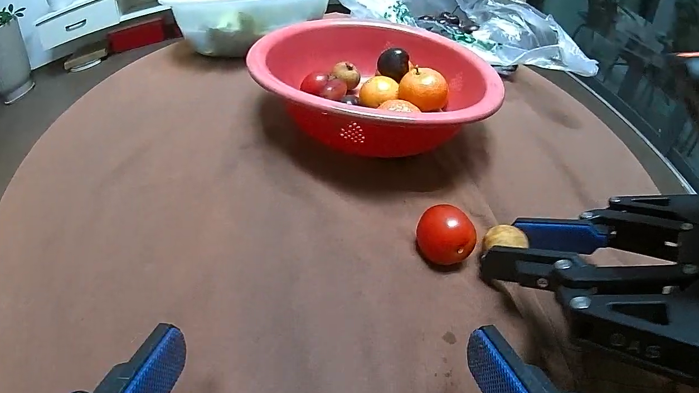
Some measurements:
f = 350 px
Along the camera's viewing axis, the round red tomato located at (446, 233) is 18.2cm out.
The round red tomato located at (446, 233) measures 3.4cm across.
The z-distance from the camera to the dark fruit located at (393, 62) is 27.7cm.
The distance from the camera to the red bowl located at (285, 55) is 28.8cm.
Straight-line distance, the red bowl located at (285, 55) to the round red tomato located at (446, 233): 22.1cm.
